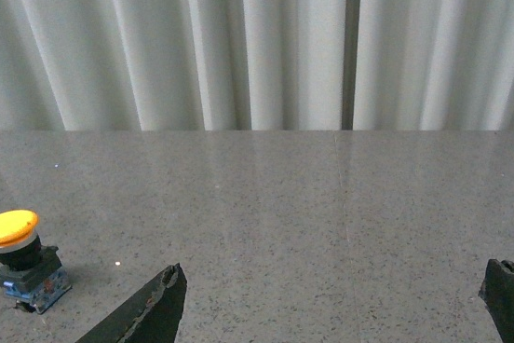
Going 8 cm along the direction the fingers point: short of the yellow cap at (15, 224) still? Return JSON.
Answer: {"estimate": true}
Compute the lateral displacement of the yellow cap at (15, 224) from the center of the fingertips. Measure in centimetres. Return JSON. Positive means right.
Answer: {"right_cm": -21.8}
